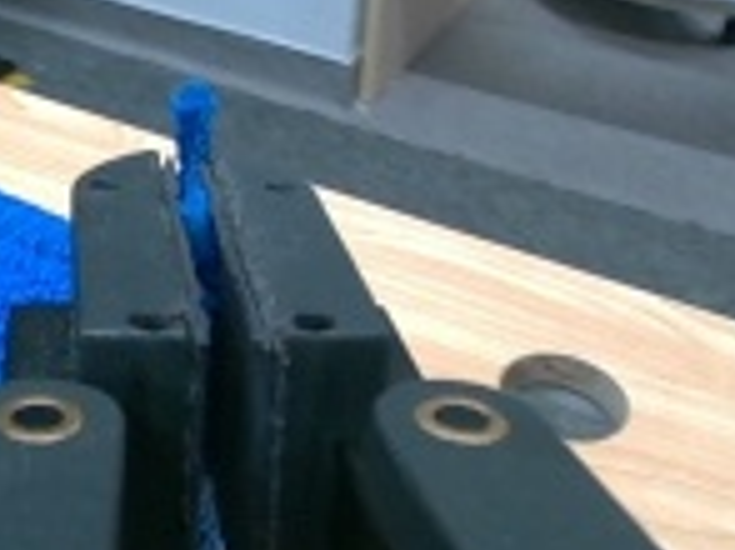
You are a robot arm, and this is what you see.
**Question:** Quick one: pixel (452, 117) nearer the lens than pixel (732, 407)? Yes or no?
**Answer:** No.

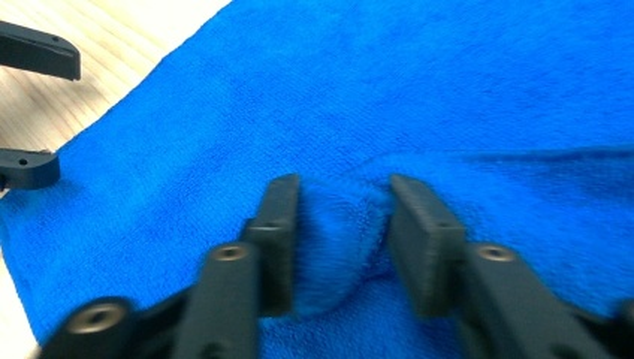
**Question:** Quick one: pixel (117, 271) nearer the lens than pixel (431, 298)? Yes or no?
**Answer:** No.

